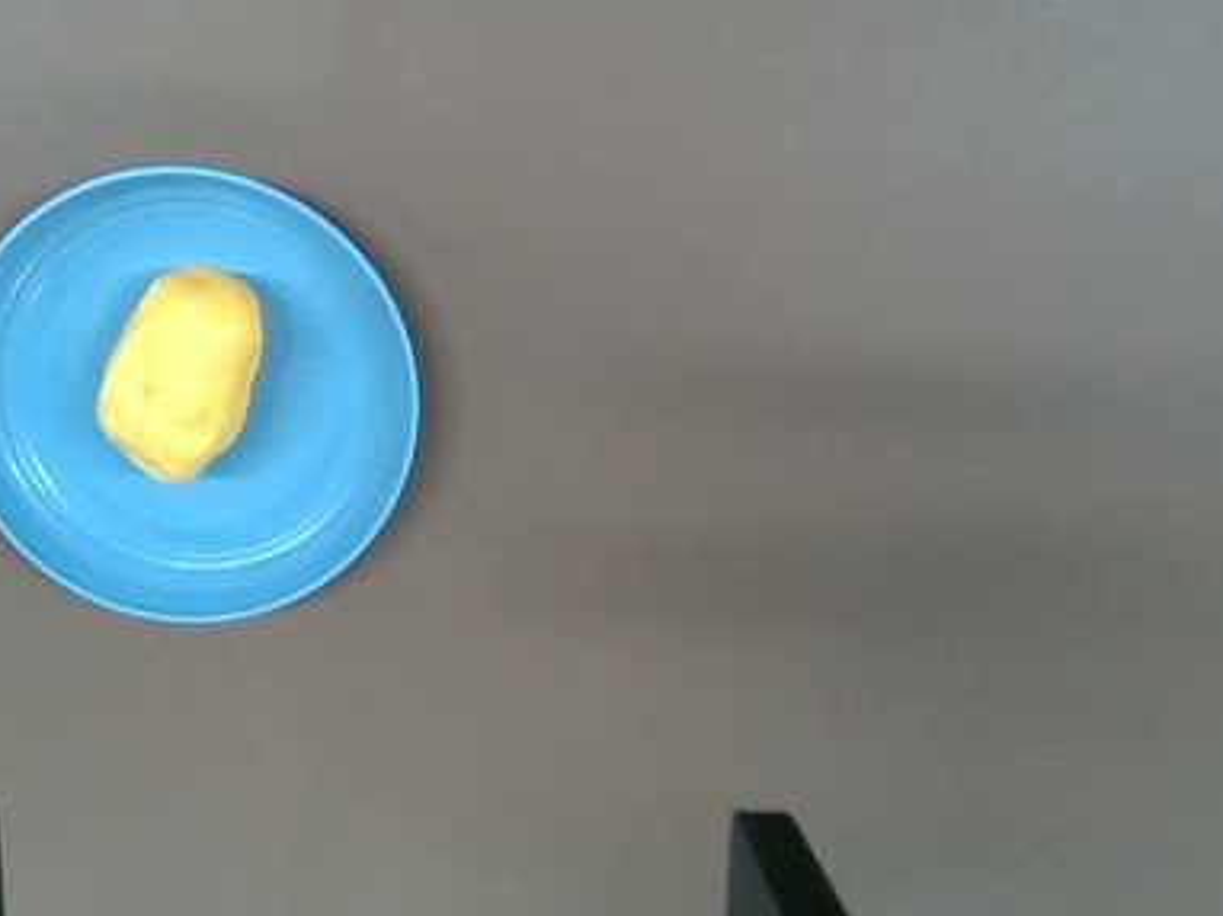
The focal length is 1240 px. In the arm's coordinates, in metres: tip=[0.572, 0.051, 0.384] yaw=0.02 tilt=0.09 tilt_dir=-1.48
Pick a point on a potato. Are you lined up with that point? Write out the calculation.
Potato: at (184, 363)
Where the gripper would land: (419, 343)
Gap right in the picture ≈ -0.093 m
Gap up in the picture ≈ 0.001 m
Picture right, in the arm's axes = (cos(yaw), sin(yaw)) = (cos(0.02), sin(0.02)) = (1.000, 0.020)
Picture up, in the arm's axes = (-sin(yaw), cos(yaw)) = (-0.020, 1.000)
Move = gap right × picture right + gap up × picture up = -0.093 × (1.000, 0.020) + 0.001 × (-0.020, 1.000) = (-0.093, -0.001) m
Target = tip + move = (0.572, 0.051) + (-0.093, -0.001) = (0.479, 0.050) m
Length of the move = √((-0.093)² + (-0.001)²) = 0.093 m
Lined up (within 0.02 m)? 0.093 ≥ 0.02, so no
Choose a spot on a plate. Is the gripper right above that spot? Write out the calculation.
Plate: at (248, 539)
Where the gripper would land: (419, 343)
Gap right in the picture ≈ -0.078 m
Gap up in the picture ≈ -0.087 m
Picture right, in the arm's axes = (cos(yaw), sin(yaw)) = (cos(0.02), sin(0.02)) = (1.000, 0.020)
Picture up, in the arm's axes = (-sin(yaw), cos(yaw)) = (-0.020, 1.000)
Move = gap right × picture right + gap up × picture up = -0.078 × (1.000, 0.020) + (-0.087) × (-0.020, 1.000) = (-0.076, -0.089) m
Target = tip + move = (0.572, 0.051) + (-0.076, -0.089) = (0.496, -0.038) m
Length of the move = √((-0.076)² + (-0.089)²) = 0.117 m
Lined up (within 0.02 m)? 0.117 ≥ 0.02, so no
